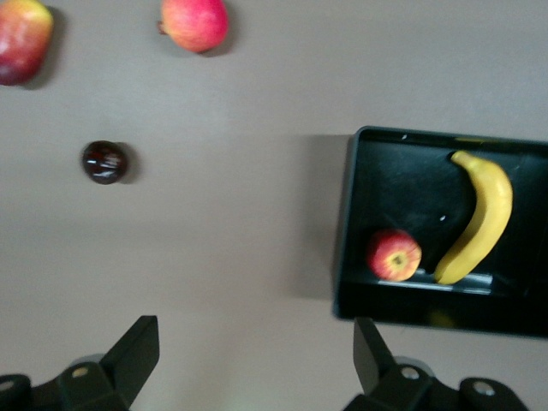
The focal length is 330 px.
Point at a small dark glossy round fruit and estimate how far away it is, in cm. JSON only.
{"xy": [104, 157], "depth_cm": 44.4}
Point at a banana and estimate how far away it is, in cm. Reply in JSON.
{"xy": [490, 180], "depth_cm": 43.8}
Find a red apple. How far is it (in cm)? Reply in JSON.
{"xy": [392, 253], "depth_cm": 43.5}
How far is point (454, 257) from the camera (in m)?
0.47
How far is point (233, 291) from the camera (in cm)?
53.3
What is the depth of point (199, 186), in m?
0.50
